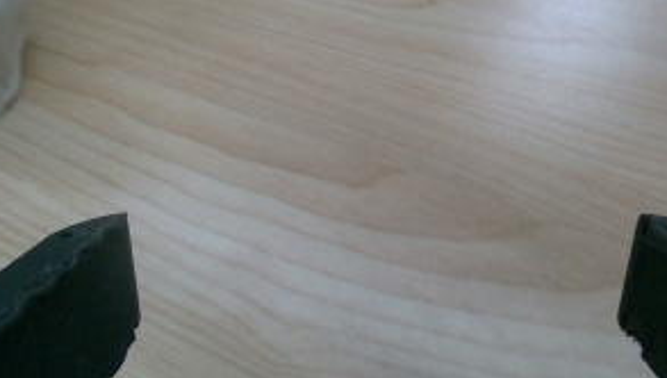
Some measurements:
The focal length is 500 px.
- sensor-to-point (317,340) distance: 14.7 centimeters.
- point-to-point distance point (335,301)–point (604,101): 13.4 centimeters.
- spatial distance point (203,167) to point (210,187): 1.0 centimeters.
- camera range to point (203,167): 18.1 centimeters.
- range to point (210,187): 17.6 centimeters.
